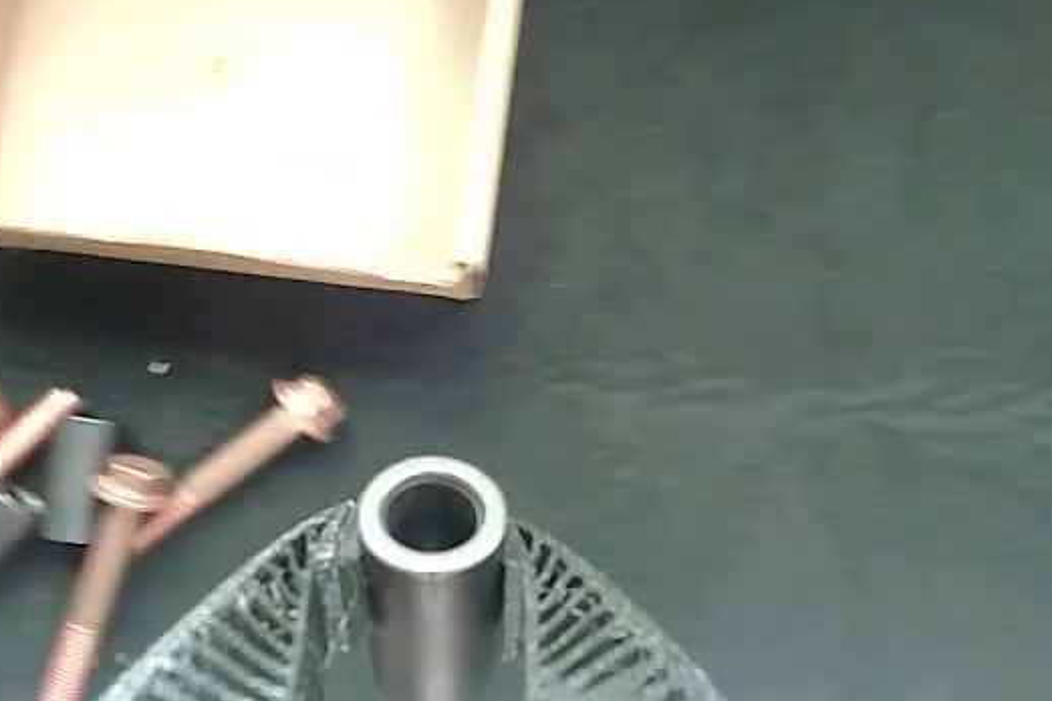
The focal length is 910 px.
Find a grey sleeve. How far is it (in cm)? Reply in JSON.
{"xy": [430, 623], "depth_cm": 12.1}
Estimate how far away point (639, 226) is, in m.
0.276
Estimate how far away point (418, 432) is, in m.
0.275
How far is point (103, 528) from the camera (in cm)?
25.8
